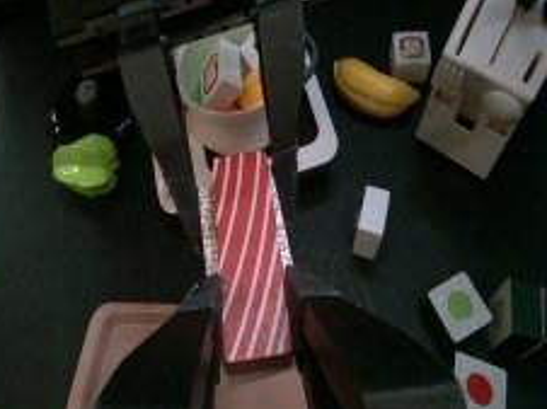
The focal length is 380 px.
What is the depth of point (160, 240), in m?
0.418
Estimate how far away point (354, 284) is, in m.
0.372
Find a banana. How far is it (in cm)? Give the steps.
Location: (376, 90)
Edges: (332, 71), (408, 109)
Span in pixels = sqrt((408 - 332)^2 + (109 - 71)^2) = 85 px
True span: about 9.4 cm
Distance from the camera = focal length * true span / span in pixels = 380 * 9.4 / 85 = 42.0 cm
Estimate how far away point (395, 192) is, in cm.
40.7
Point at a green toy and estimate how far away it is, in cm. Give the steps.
Location: (85, 163)
Edges: (53, 178), (118, 157)
Span in pixels = sqrt((118 - 53)^2 + (178 - 157)^2) = 68 px
True span: about 7.5 cm
Distance from the camera = focal length * true span / span in pixels = 380 * 7.5 / 68 = 41.9 cm
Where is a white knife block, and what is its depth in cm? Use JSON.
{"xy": [490, 37], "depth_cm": 30.2}
